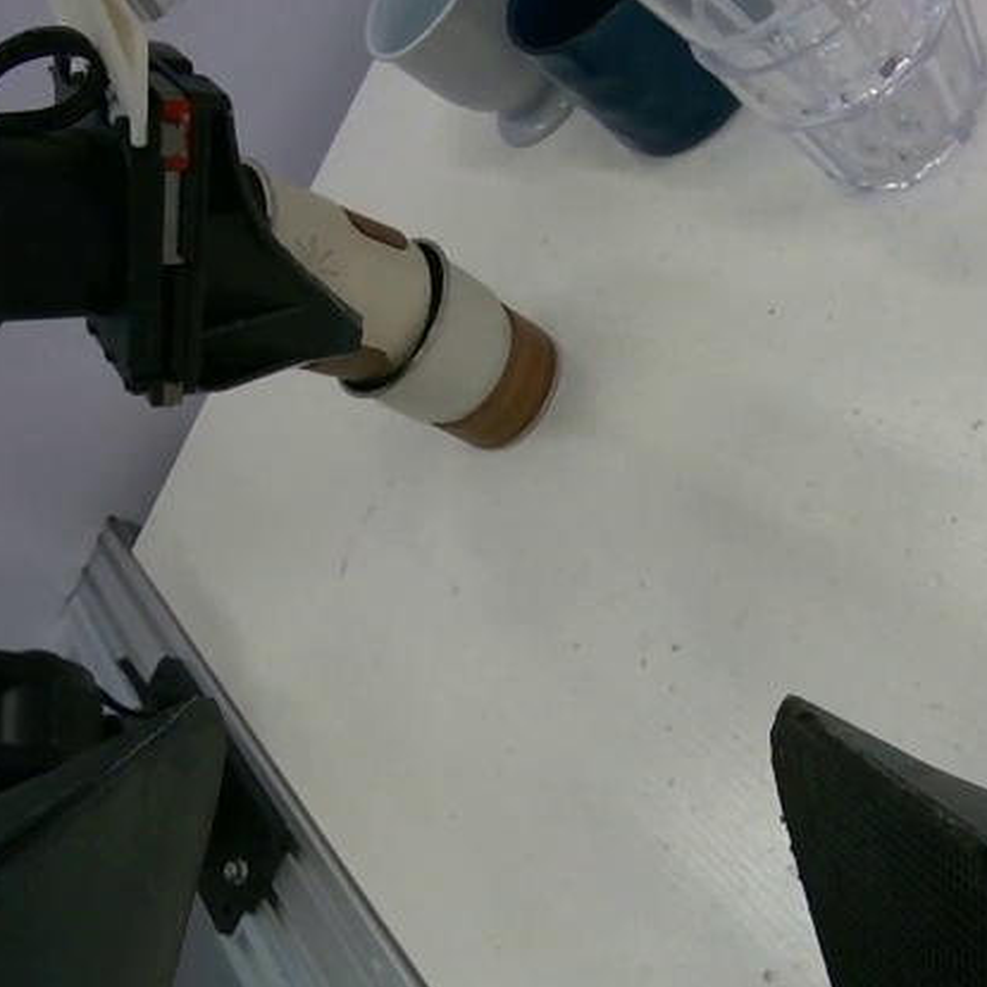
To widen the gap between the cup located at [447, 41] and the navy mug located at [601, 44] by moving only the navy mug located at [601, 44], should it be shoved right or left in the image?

right

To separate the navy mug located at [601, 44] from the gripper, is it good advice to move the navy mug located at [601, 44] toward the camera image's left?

no

